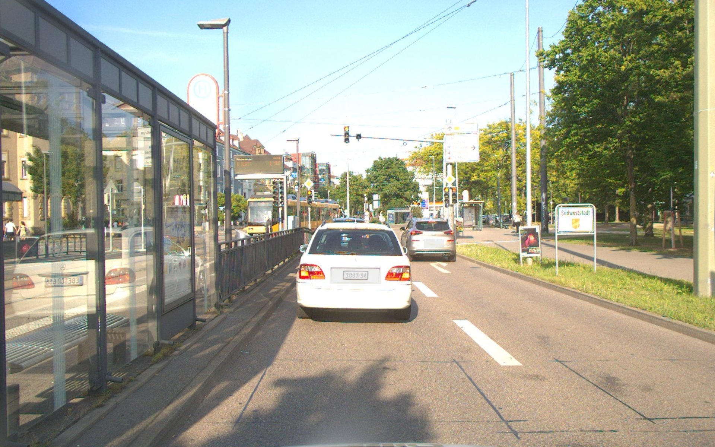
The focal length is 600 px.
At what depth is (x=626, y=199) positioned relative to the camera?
1093 inches

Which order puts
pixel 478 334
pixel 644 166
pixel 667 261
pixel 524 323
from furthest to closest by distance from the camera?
1. pixel 644 166
2. pixel 667 261
3. pixel 524 323
4. pixel 478 334

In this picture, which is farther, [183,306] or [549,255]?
[549,255]

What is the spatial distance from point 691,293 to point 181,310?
915 centimetres

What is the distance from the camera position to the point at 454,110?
4160 cm

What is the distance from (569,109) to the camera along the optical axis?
27444 mm

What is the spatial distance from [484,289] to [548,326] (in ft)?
15.5

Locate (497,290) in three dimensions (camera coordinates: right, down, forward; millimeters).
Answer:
(3042, 1523, 13654)

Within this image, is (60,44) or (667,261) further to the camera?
(667,261)

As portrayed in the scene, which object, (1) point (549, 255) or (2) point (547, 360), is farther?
(1) point (549, 255)

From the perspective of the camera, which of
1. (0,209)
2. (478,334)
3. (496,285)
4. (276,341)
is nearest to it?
(0,209)

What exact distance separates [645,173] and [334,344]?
22.9m

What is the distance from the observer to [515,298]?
1225cm

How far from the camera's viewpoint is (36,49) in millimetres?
3607

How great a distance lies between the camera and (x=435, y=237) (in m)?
22.5

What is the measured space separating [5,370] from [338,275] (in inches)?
220

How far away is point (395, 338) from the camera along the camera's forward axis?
7909mm

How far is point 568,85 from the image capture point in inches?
950

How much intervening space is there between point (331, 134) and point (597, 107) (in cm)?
1294

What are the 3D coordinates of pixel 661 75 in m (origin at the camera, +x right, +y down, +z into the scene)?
(9.04, -4.16, 18.22)

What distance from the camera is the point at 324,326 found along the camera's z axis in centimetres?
877

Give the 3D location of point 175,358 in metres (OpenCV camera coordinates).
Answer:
(-1.86, 1.30, 5.95)

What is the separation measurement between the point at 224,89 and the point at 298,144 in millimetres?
15209
